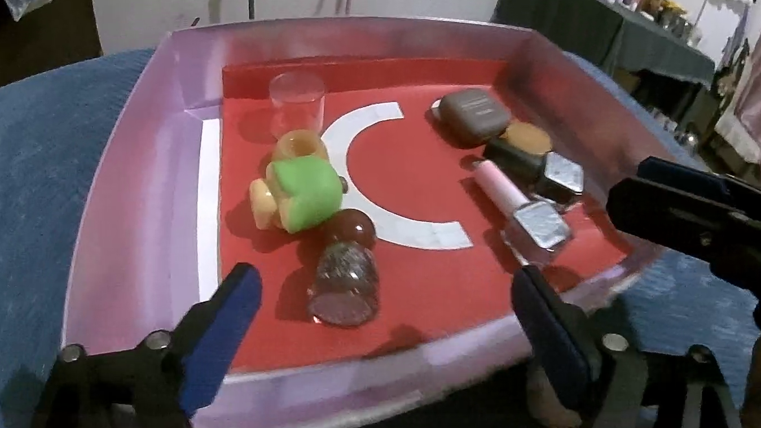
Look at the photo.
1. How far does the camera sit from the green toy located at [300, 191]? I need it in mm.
161 mm.
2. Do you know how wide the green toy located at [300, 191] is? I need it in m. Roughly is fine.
0.05 m.
